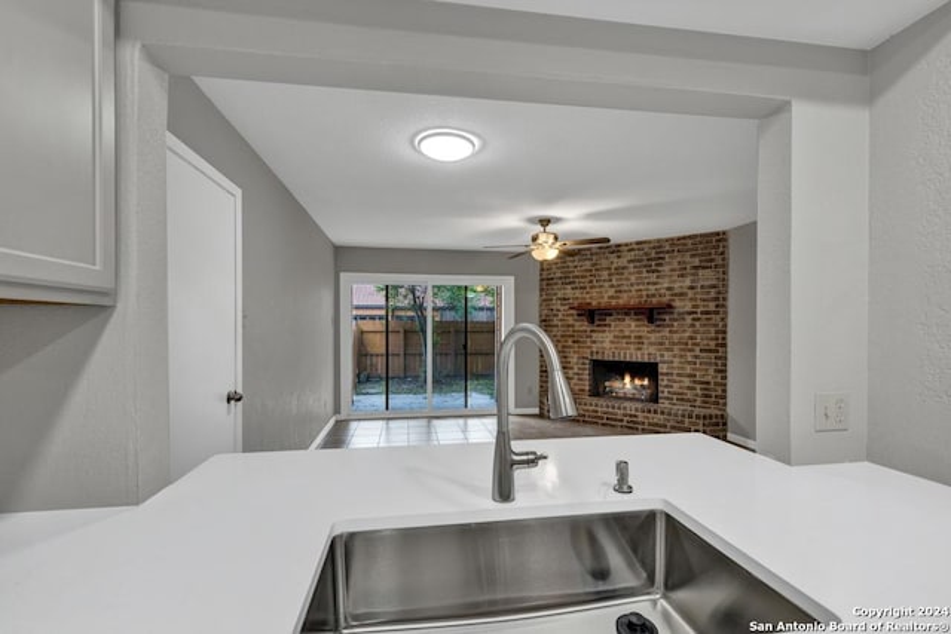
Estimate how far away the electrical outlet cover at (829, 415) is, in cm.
127.1
